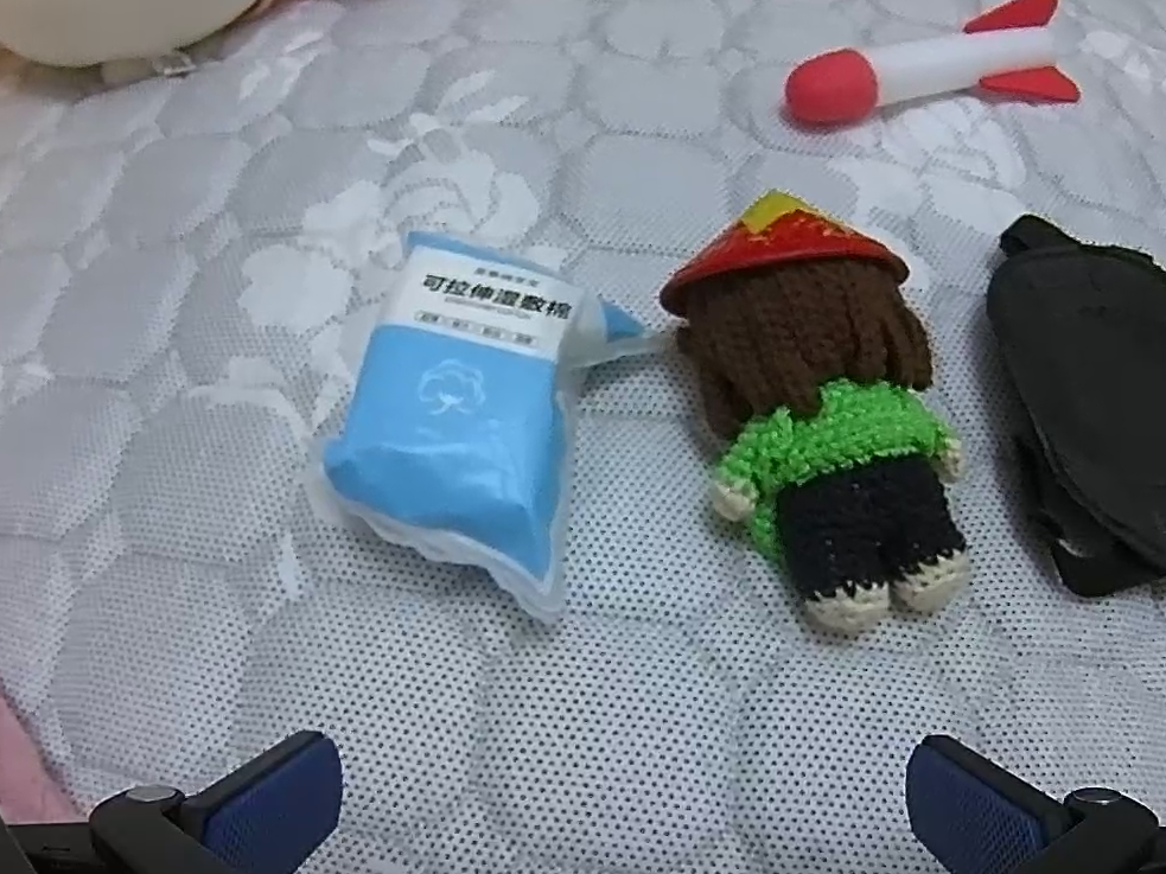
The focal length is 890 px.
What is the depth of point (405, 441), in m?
0.236
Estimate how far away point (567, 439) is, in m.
0.266
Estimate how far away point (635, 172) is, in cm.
34.8
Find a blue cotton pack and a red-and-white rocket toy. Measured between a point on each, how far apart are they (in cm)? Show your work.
Blue cotton pack: at (452, 446), depth ≈ 23.8 cm
Red-and-white rocket toy: at (1006, 50), depth ≈ 36.5 cm
Difference in the image plane ≈ 31.8 cm
Depth difference = 36.5 - 23.8 = 12.7 cm
Distance = sqrt(difference in the image plane^2 + depth difference^2) = sqrt(31.8^2 + 12.7^2) = 34.2 cm
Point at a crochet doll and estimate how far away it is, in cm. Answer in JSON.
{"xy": [808, 350], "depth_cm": 24.6}
